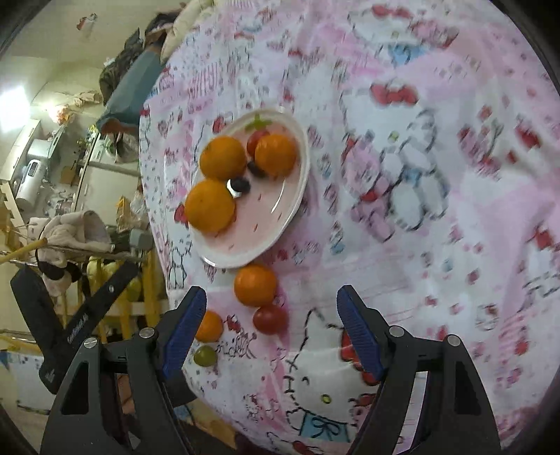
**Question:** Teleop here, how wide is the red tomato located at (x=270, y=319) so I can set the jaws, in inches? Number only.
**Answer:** 1.3

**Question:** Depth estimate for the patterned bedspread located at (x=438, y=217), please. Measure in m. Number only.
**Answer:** 0.122

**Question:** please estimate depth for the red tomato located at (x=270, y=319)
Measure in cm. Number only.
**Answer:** 18.9

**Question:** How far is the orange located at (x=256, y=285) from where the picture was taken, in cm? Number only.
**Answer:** 19.3

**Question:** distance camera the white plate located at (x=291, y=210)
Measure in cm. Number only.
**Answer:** 18.2

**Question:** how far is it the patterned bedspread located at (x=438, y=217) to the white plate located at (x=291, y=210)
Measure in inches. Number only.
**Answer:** 4.7

